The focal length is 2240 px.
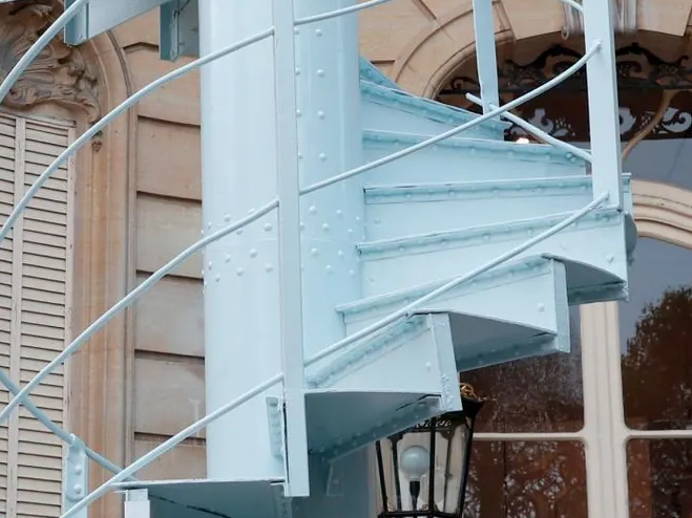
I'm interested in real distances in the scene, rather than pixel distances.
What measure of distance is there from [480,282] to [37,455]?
3.19 meters

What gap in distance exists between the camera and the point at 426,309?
4.54 m

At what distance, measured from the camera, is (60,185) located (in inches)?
301

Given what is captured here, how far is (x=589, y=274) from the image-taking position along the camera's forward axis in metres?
4.61

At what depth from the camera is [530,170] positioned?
194 inches

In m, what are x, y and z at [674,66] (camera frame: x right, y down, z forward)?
(1.19, -0.70, 8.19)

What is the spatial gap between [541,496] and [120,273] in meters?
1.68

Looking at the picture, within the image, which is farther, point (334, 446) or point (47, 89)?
point (47, 89)

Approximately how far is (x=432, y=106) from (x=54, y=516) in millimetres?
2685

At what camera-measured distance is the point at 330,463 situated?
16.0 ft

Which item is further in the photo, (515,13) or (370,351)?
(515,13)

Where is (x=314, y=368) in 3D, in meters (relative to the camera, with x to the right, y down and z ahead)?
(-0.06, 0.22, 4.56)

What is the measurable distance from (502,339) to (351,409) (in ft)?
1.17

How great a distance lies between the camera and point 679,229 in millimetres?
8154

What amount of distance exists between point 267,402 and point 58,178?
3260 mm

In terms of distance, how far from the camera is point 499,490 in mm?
7879

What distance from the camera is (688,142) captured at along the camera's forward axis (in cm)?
828

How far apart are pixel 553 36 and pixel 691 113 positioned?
617 millimetres

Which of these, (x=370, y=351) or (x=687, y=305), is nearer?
(x=370, y=351)

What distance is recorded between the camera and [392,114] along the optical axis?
205 inches

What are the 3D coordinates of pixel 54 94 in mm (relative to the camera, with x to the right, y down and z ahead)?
(-1013, -570, 7738)
